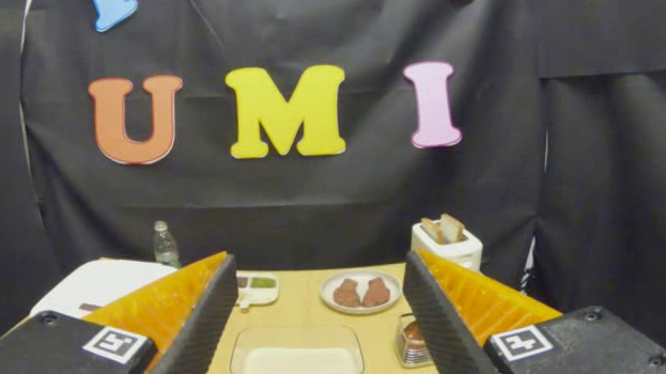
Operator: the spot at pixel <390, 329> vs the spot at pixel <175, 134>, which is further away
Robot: the spot at pixel <175, 134>
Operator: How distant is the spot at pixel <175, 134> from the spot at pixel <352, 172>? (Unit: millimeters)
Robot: 564 millimetres
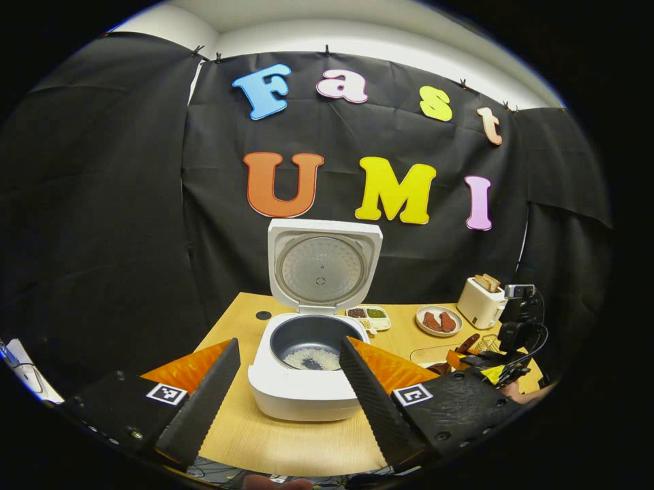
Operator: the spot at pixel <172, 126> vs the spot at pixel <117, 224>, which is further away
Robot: the spot at pixel <172, 126>
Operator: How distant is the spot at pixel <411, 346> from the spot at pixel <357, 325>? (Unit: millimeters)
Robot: 241 millimetres
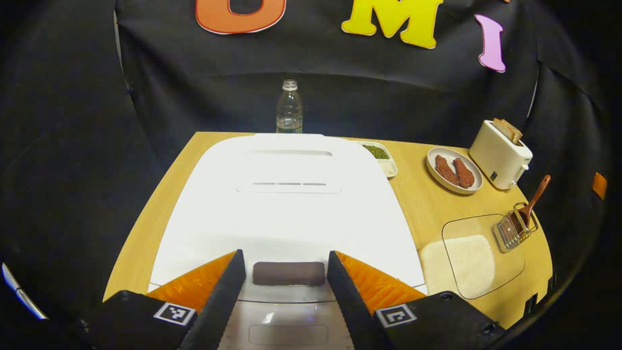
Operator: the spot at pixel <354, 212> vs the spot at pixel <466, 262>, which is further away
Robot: the spot at pixel <466, 262>
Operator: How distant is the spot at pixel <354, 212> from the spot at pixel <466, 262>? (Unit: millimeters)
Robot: 318 millimetres
